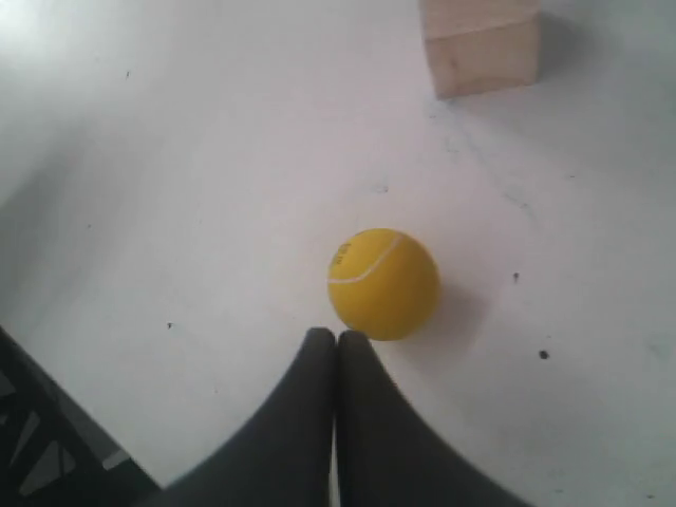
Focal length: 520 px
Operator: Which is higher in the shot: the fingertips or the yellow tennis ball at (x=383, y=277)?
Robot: the yellow tennis ball at (x=383, y=277)
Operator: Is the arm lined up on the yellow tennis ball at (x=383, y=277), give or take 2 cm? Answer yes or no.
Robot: no
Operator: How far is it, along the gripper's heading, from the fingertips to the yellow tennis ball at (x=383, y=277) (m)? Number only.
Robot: 0.118
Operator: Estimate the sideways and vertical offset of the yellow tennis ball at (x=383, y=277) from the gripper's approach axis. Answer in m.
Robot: right: 0.024; down: 0.033
